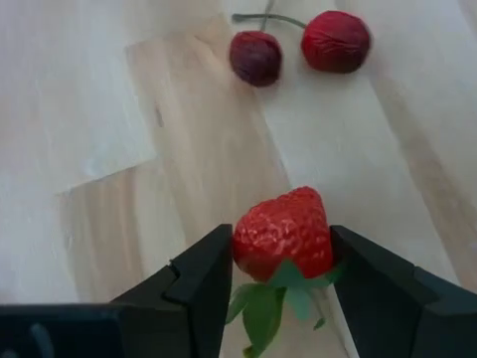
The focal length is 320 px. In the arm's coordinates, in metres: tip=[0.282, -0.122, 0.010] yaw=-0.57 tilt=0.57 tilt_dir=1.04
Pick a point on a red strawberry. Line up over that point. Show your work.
Red strawberry: pixel (281, 234)
Spot straight below the gripper: (282, 238)
Offset right in the image ≈ -0.001 m
Offset up in the image ≈ 0.000 m
Image right, in the arm's axes = (cos(yaw), sin(yaw)) = (cos(-0.57), sin(-0.57)) = (0.842, -0.540)
Image up, in the arm's axes = (-sin(yaw), cos(yaw)) = (0.540, 0.842)
Move = offset right × image right + offset up × image up = -0.001 × (0.842, -0.540) + 0.000 × (0.540, 0.842) = (-0.001, 0.001) m
Target = tip + move = (0.282, -0.122) + (-0.001, 0.001) = (0.281, -0.121) m
Length of the move = √((-0.001)² + 0.001²) = 0.001 m
Already lined up (within 0.02 m)? 0.001 < 0.02, so yes
